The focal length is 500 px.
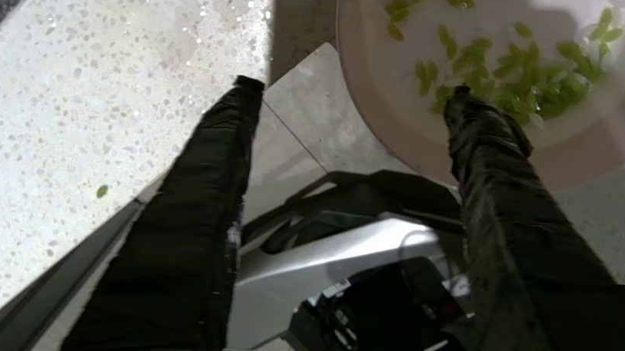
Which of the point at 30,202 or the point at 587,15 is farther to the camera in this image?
the point at 30,202

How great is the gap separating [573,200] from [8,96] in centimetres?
27.8

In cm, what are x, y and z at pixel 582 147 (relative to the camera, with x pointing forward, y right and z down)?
(20.2, 10.8, -1.2)

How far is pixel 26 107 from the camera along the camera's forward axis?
9.67 inches

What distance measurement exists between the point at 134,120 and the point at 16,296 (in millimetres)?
141

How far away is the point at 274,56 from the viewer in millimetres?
224

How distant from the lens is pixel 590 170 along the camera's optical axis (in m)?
0.20

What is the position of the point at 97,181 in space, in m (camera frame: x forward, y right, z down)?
(0.258, -0.112, 0.003)

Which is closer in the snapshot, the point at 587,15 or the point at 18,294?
the point at 587,15

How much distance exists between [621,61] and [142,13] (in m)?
0.20

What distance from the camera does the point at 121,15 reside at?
0.22 m

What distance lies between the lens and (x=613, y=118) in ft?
0.65

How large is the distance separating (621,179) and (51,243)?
0.29 meters

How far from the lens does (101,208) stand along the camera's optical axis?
0.26 m

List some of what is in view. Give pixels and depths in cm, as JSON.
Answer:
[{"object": "bowl", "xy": [541, 14], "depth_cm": 20.4}]

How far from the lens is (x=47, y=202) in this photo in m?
0.27

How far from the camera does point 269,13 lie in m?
0.22
